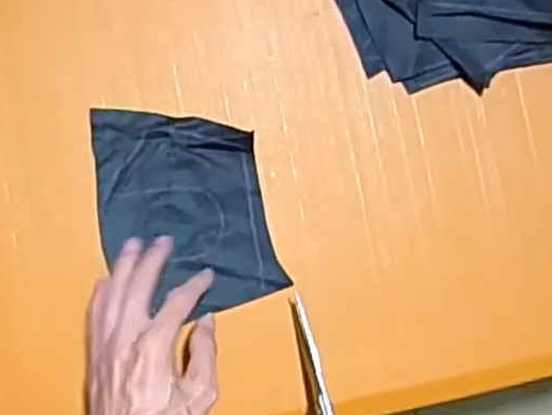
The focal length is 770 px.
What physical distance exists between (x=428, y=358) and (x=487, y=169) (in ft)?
0.541

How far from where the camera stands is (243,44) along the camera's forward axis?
643mm

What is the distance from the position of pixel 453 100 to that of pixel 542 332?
0.207m

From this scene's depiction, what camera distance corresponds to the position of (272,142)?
63.6cm

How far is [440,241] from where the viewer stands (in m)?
0.644

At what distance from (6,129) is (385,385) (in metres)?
0.369

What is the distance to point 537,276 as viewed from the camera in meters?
0.656

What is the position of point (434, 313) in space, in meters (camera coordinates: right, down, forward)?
(0.129, 0.086, 0.635)

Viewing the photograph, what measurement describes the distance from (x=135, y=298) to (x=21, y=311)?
0.127 metres

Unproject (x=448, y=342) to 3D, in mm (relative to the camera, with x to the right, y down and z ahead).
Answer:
(140, 109, 632)

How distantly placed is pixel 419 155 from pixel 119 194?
0.250 m

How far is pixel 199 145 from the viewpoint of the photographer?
24.82 inches

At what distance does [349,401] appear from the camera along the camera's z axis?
1.997ft

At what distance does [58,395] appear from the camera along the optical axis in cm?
62.7

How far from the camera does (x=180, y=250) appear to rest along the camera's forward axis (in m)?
0.627

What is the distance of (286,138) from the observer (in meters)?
0.637

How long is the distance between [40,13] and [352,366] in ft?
1.280

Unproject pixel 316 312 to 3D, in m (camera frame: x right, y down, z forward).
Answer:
(0.033, 0.084, 0.625)
